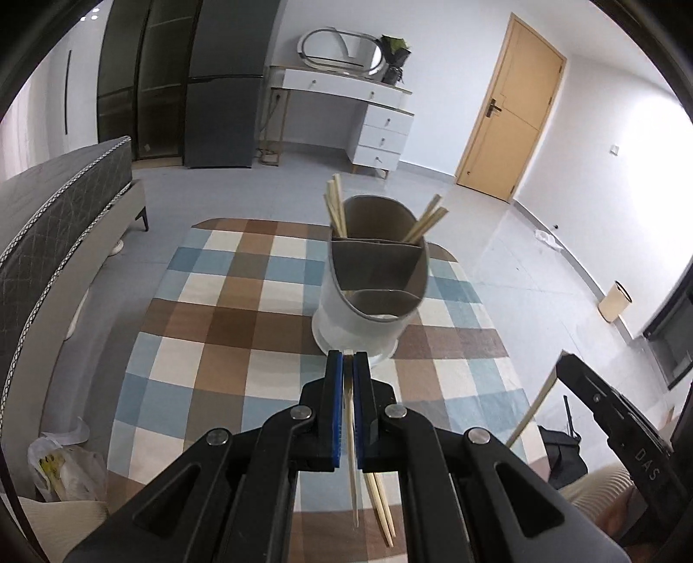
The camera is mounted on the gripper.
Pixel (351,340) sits 11 inches from the camera.
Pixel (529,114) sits 72 inches from the camera.
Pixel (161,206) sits 42 inches from the camera.
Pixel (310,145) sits 78 inches from the camera.
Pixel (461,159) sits 89 inches from the camera.
